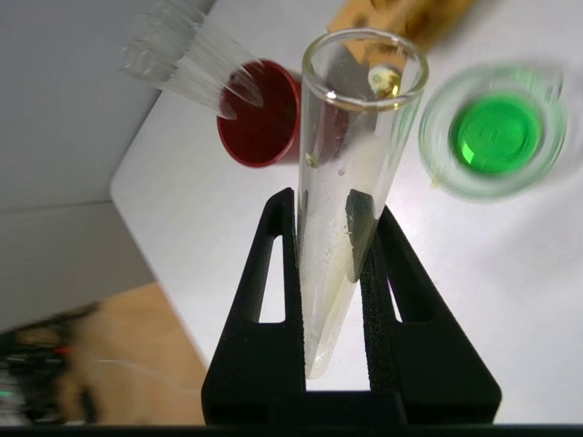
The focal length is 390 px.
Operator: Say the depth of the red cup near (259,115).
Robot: around 34.5cm
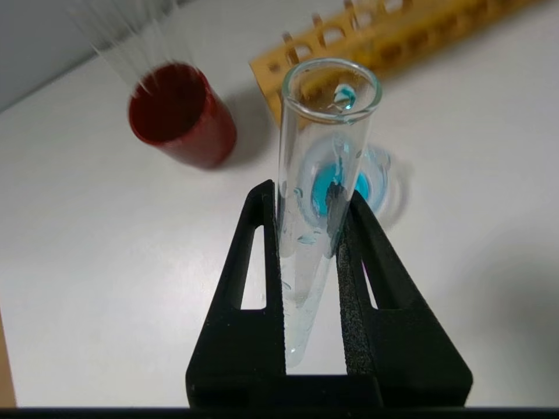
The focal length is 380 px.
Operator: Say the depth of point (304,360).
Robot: around 34.9cm
